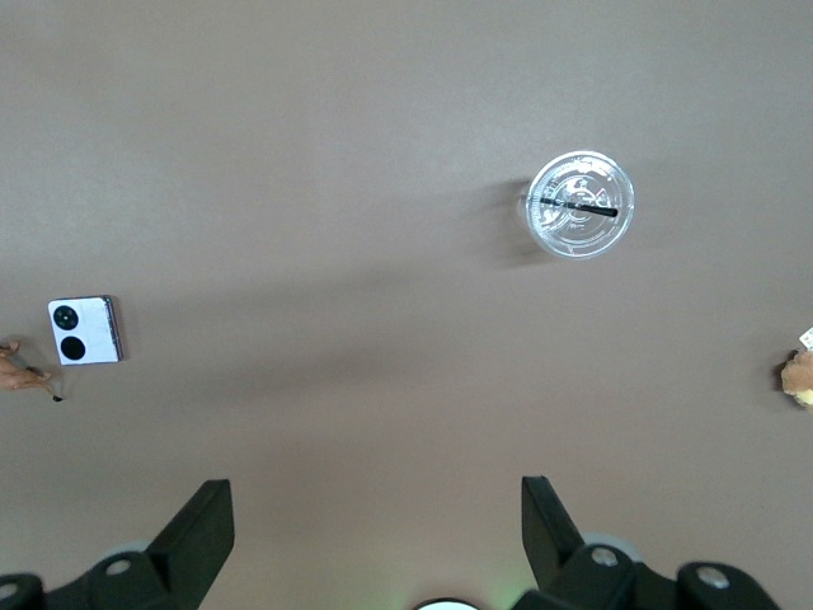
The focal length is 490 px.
- Compute the norm of the vector from the lion statue located at (17, 372) to the phone located at (85, 332).
- Roughly 9.5cm.
- The phone — how wide is it in reality?
- Roughly 8.1cm.
